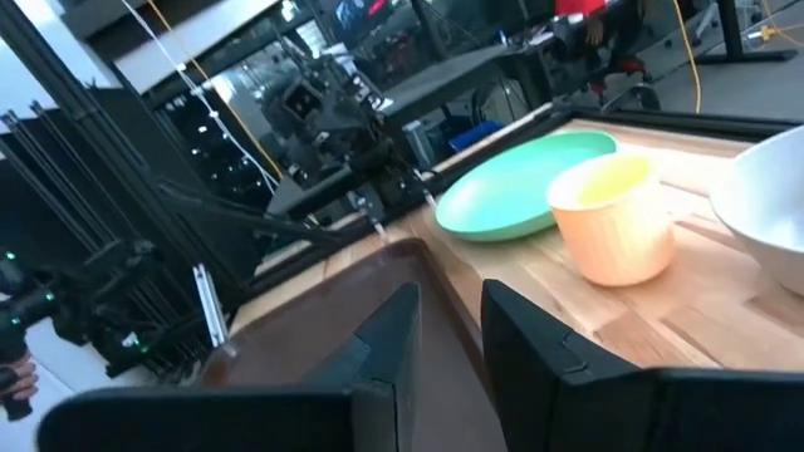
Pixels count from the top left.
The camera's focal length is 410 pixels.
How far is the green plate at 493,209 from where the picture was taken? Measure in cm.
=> I'd estimate 59.7 cm.
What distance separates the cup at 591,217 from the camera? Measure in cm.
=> The depth is 31.4 cm.
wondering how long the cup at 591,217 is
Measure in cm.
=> It comes to about 11.5 cm.
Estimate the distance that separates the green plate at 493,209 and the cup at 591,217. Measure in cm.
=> approx 28.4 cm
